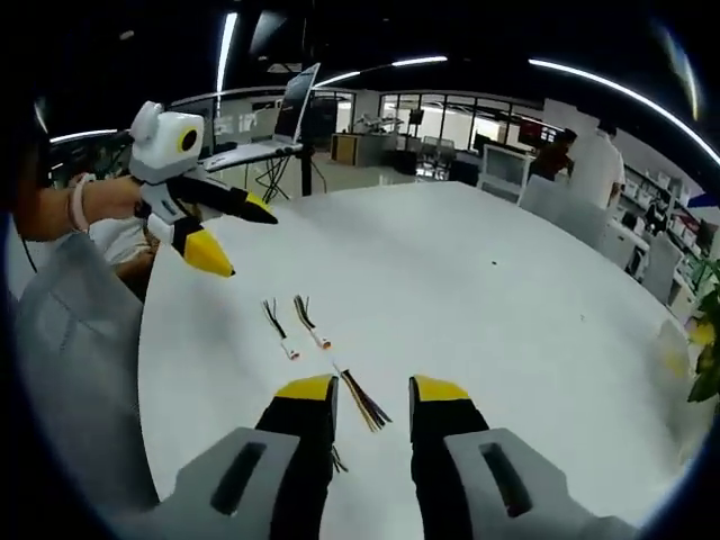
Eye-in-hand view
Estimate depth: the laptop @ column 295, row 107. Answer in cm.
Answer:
Approximately 55.2 centimeters.
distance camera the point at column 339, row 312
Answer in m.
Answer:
It's roughly 0.295 meters from the lens.
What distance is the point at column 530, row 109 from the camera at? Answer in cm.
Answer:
Maybe 343.7 centimeters.
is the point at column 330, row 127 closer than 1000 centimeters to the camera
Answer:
Yes
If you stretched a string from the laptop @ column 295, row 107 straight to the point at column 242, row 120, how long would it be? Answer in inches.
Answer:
Just about 225.0 inches.
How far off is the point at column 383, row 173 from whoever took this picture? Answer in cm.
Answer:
I'd estimate 437.1 centimeters.
